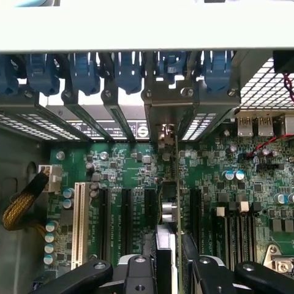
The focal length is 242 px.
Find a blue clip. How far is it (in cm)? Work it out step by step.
Location: (130, 68)
Edges: (115, 74), (140, 71)
Apparent size = √((140 - 115)² + (74 - 71)²) = 25 px
True size ≈ 1.1 cm
Depth = focal length · true size / apparent size = 242 · 1.1 / 25 = 10.6 cm
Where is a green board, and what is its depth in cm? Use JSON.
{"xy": [118, 166], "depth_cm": 22.6}
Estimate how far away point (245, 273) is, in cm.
9.8
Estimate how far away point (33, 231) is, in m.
0.211
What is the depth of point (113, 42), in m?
0.079
